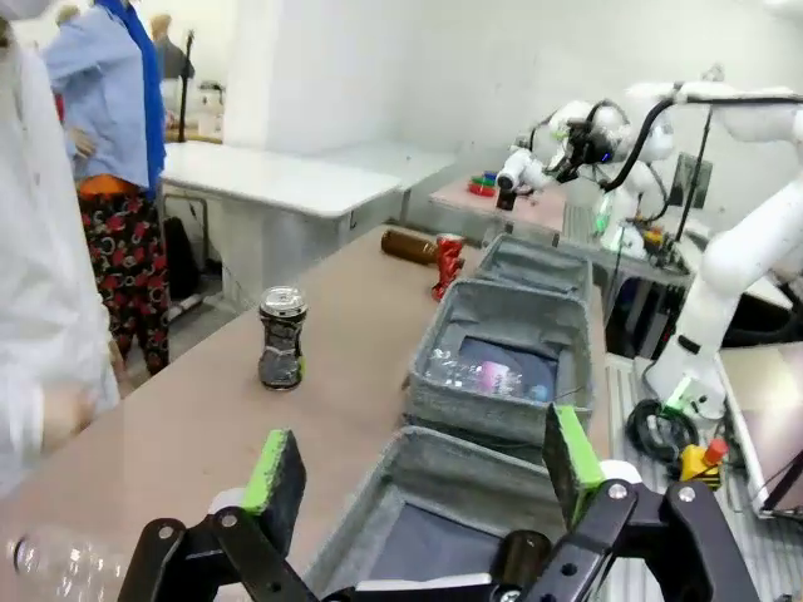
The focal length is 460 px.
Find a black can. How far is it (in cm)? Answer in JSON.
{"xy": [282, 336], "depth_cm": 53.5}
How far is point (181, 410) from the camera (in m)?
0.502
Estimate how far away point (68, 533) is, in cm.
31.5
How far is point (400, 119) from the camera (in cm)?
338.6
